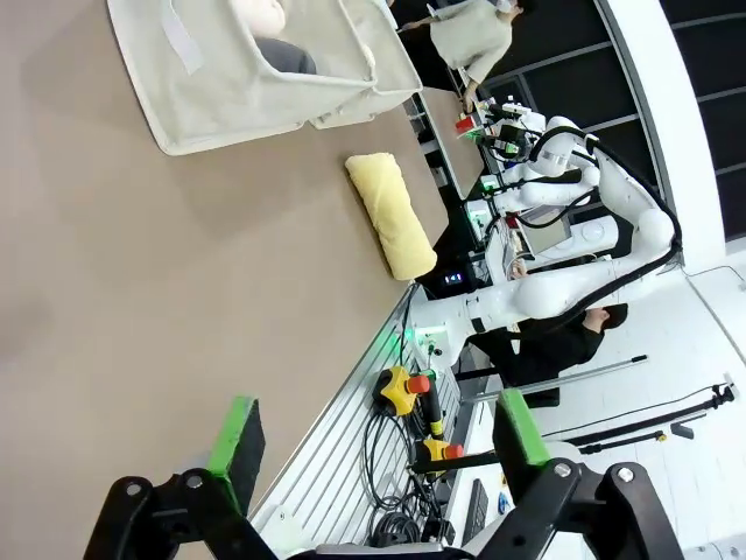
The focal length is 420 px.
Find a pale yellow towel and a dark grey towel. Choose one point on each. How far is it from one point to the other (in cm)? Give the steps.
Pale yellow towel: pixel (391, 212), depth ≈ 66.2 cm
Dark grey towel: pixel (286, 55), depth ≈ 44.7 cm
Gap in the image plane ≈ 20.7 cm
Depth gap = 66.2 - 44.7 = 21.5 cm
Total distance = √(gap in the image plane² + depth gap²) = √(20.7² + 21.5²) = 29.8 cm
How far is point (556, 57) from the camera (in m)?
3.721
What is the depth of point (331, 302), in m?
0.542
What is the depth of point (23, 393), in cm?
19.5
